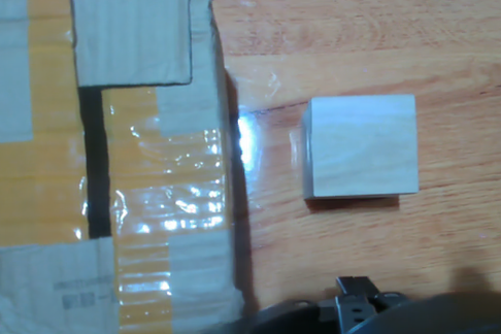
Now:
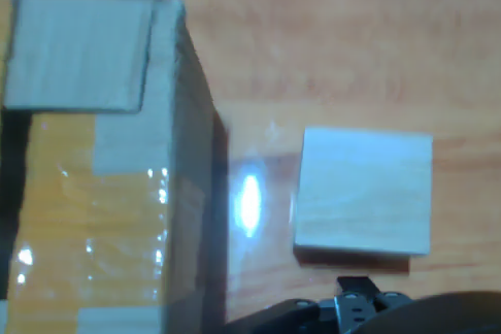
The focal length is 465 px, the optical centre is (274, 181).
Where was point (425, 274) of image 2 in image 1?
[410, 202]
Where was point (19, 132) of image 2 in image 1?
[93, 104]
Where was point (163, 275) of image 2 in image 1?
[226, 208]
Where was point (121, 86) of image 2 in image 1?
[174, 61]
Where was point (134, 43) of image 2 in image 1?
[180, 26]
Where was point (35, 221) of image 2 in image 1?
[119, 175]
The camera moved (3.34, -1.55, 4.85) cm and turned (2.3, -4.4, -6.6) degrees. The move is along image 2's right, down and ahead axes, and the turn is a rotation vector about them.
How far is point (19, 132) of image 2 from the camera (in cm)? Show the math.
In image 1: (93, 104)
Lens distortion: small
Without the rotation = (93, 104) rotated by (-2.3, 4.4, 6.6) degrees = (143, 107)
Shift in x = 143 - 19 = 124 px
Pixels from centre = 143 - 274 = -131 px
Depth = (focal length * move right - pixels from centre * move ahead) / shift = (465 * 3.34 - (-131) * 4.85) / 124 = (1553.1 - (-635.35)) / 124 = 2188.45 / 124 = 17.6 cm
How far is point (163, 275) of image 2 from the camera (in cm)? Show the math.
In image 1: (226, 208)
Lens distortion: small
Without the rotation = (226, 208) rotated by (-2.3, 4.4, 6.6) degrees = (258, 223)
Shift in x = 258 - 163 = 95 px
Pixels from centre = 258 - 274 = -16 px
Depth = (focal length * move right - pixels from centre * move ahead) / shift = (465 * 3.34 - (-16) * 4.85) / 95 = (1553.1 - (-77.6)) / 95 = 1630.7 / 95 = 17.2 cm
